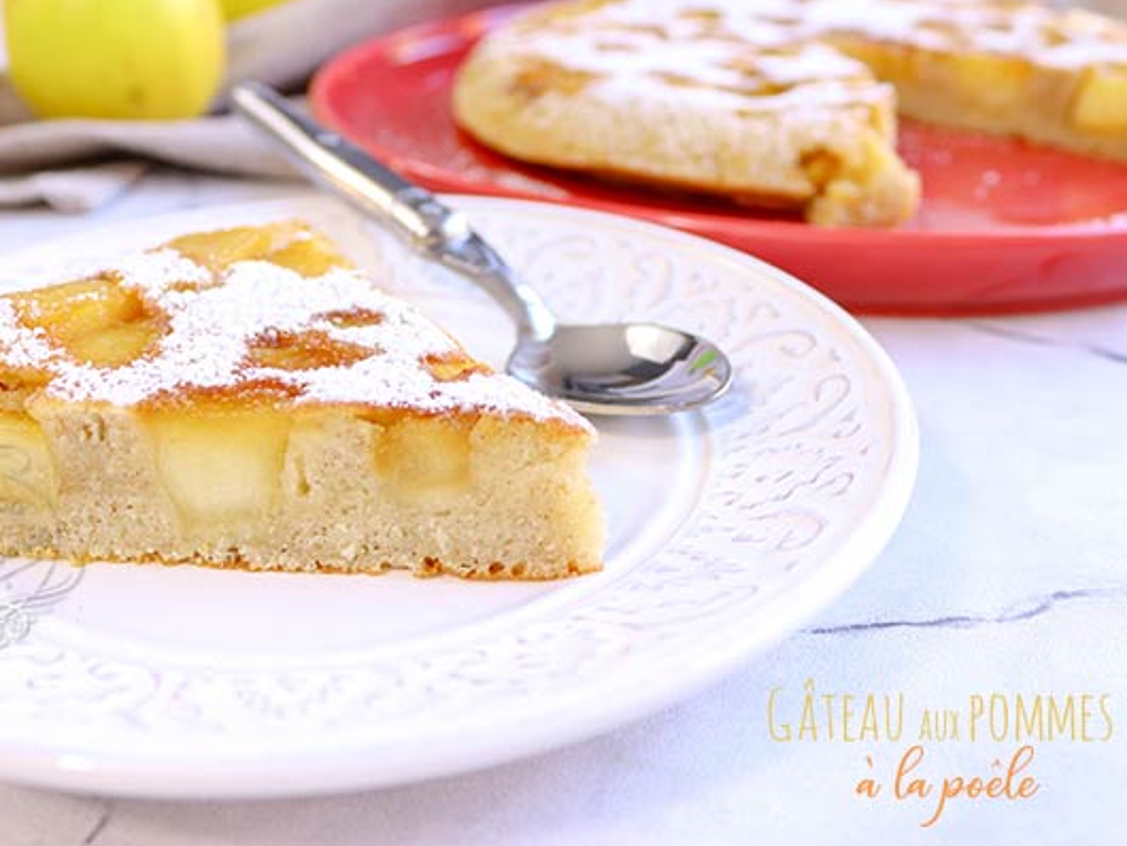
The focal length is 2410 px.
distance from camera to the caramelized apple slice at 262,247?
39.0 cm.
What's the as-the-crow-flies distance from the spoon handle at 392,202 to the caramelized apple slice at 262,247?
3.7 cm.
